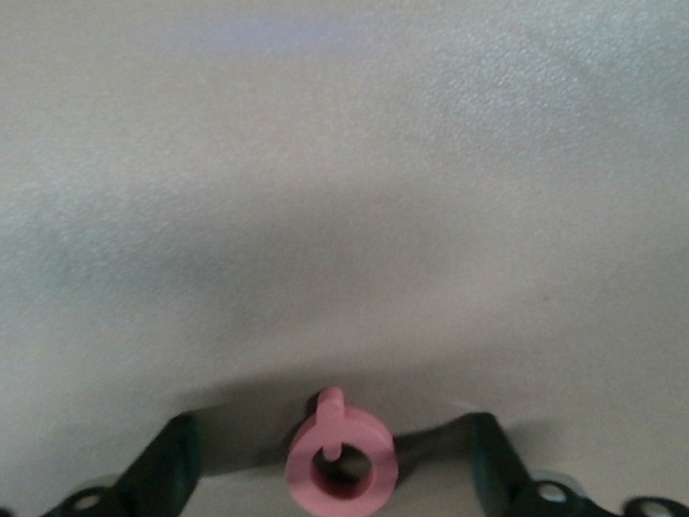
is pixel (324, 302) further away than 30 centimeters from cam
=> no
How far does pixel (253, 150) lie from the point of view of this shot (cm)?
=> 13.3
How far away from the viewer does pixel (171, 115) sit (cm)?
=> 13.3
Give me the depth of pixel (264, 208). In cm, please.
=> 13.6
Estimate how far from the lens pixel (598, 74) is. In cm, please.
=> 12.4
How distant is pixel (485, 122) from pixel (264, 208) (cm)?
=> 6.5
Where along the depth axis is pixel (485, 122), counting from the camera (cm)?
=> 12.8
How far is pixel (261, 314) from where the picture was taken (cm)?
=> 14.1
